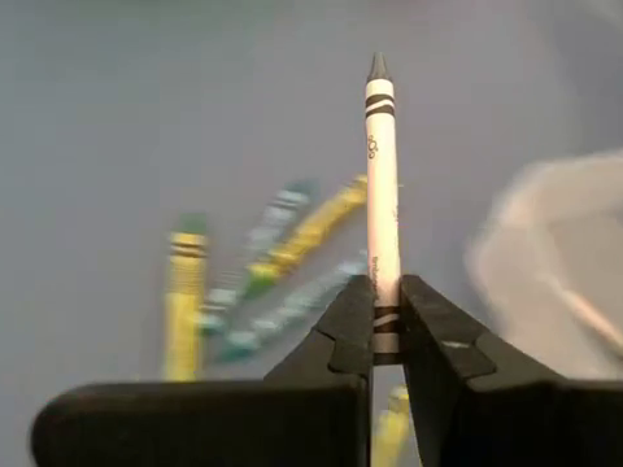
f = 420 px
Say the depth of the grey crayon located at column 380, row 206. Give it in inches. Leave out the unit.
4.4
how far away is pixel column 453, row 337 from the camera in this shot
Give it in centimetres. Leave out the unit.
7.2
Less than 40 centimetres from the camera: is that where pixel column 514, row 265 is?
Yes
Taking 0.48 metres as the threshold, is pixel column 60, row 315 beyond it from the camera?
No
